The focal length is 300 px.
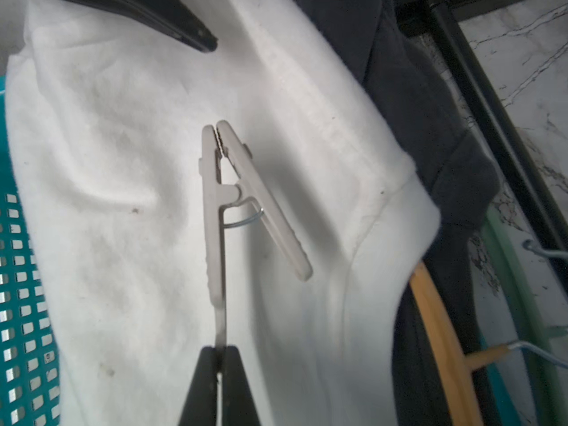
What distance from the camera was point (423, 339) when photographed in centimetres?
14.3

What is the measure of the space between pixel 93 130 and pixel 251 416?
11.9cm

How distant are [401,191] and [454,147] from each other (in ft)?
0.166

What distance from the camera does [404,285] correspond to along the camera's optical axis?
5.28 inches

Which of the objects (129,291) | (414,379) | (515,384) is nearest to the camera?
(129,291)

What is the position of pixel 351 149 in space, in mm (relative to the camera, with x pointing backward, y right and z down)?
(-130, 26, -25)

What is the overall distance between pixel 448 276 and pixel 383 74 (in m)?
0.095

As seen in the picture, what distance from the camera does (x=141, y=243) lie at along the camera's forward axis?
121 millimetres

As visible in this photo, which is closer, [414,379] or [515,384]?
[414,379]

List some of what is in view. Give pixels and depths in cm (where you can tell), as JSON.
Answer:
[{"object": "white t-shirt", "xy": [127, 215], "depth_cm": 12.0}, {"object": "green hanger", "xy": [523, 307]}, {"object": "orange hanger", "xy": [445, 343]}, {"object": "beige clothespin", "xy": [219, 196], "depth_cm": 9.9}]

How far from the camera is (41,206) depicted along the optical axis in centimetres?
11.4

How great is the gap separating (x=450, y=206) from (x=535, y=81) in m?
0.262

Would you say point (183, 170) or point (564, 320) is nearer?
point (183, 170)

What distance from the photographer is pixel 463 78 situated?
298 mm

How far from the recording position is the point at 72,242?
0.114m

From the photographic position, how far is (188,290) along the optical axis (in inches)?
4.95

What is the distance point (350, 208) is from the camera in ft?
0.439

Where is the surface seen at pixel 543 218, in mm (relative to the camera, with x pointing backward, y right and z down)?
(-289, 200, 3)
